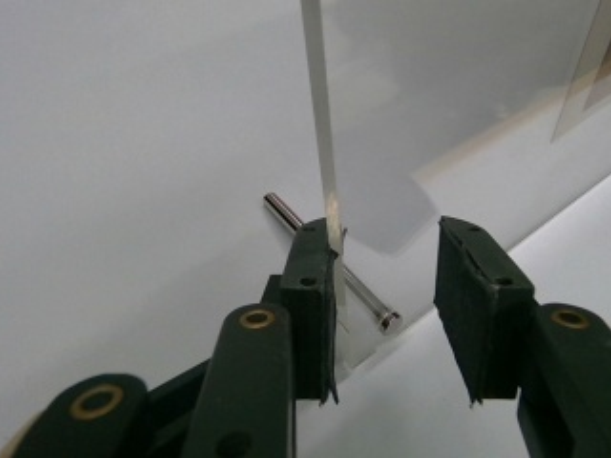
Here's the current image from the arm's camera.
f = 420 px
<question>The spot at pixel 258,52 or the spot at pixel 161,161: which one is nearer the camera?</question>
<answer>the spot at pixel 161,161</answer>
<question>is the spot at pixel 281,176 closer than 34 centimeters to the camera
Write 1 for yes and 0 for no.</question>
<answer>1</answer>
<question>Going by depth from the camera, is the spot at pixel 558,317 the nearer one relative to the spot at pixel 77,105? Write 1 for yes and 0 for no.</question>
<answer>1</answer>
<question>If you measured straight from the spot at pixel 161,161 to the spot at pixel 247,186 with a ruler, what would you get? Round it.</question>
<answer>4 centimeters</answer>
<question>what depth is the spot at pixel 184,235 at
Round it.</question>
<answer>15 centimeters</answer>
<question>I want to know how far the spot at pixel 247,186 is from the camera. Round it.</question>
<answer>17 centimeters</answer>
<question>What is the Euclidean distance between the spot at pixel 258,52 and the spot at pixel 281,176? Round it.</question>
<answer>8 centimeters</answer>
